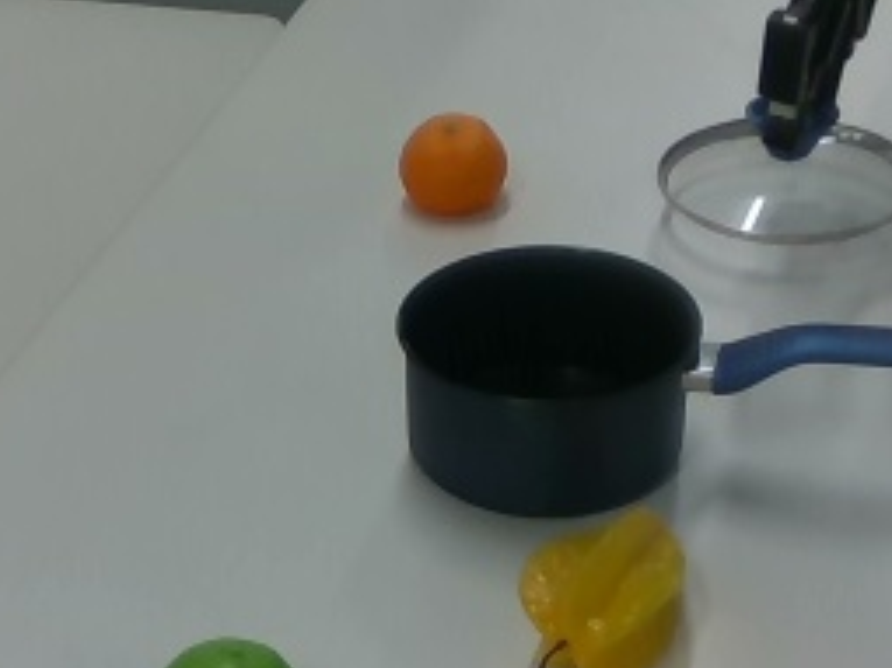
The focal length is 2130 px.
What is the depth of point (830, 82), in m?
1.411
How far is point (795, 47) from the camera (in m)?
1.307
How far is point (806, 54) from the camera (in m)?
1.311
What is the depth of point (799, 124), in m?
1.370
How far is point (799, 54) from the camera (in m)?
1.309
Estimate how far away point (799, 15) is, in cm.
130.8
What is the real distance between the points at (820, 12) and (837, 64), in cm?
9.5
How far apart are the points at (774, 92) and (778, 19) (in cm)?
5.2
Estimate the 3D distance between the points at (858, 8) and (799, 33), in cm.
8.0
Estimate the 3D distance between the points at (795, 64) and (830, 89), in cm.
10.9
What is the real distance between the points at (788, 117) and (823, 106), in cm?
7.3
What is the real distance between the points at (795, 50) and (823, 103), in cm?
12.3
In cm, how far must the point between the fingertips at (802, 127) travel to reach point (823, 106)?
2.9
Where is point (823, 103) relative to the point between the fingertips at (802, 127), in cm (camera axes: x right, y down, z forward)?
1.8, -1.9, 1.4
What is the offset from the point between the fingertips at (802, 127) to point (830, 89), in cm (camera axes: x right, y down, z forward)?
2.0, -2.6, 0.5
